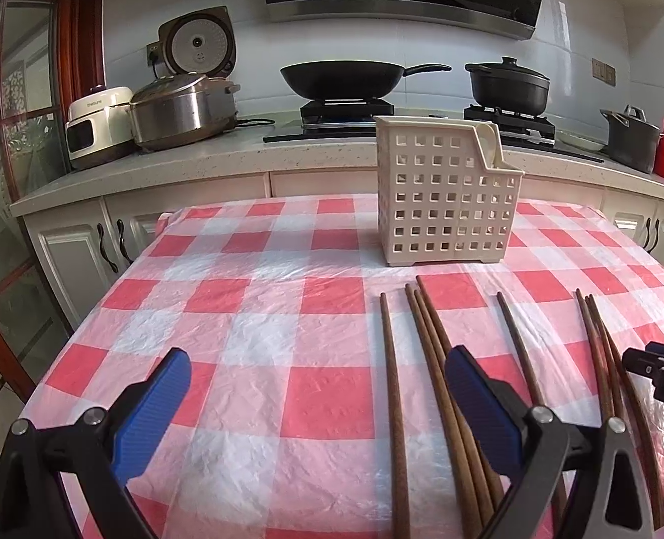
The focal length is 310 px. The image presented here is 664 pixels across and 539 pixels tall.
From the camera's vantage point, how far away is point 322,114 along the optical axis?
65.5 cm

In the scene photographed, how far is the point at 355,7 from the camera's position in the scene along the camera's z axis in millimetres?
710

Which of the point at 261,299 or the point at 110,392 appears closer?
the point at 110,392

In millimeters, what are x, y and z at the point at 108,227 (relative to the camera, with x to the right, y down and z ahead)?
(-505, -95, 568)

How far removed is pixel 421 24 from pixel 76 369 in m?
1.239

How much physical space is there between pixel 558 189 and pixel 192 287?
67.3 cm

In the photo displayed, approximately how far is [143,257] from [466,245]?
408mm

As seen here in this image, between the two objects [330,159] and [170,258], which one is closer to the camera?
[170,258]

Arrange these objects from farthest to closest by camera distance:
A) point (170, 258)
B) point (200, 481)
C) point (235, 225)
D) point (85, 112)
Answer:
point (85, 112) > point (235, 225) > point (170, 258) > point (200, 481)

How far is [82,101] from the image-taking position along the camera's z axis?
58.0cm

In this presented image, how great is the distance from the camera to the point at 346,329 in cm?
25.0

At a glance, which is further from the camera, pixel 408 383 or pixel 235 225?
pixel 235 225

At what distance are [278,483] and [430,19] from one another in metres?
1.179

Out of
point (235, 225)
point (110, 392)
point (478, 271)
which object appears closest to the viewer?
point (110, 392)

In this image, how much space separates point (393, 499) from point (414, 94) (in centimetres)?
112.3

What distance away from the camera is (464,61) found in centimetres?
85.9

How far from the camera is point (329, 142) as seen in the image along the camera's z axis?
0.493 meters

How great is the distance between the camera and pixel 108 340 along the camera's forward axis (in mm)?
235

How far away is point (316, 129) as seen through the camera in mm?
643

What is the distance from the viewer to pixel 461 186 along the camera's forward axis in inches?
10.91

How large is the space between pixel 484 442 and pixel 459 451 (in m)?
0.090

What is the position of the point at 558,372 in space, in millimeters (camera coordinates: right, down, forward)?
(177, 81, 185)

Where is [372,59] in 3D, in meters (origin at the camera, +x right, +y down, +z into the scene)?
(0.147, -0.711, 0.877)
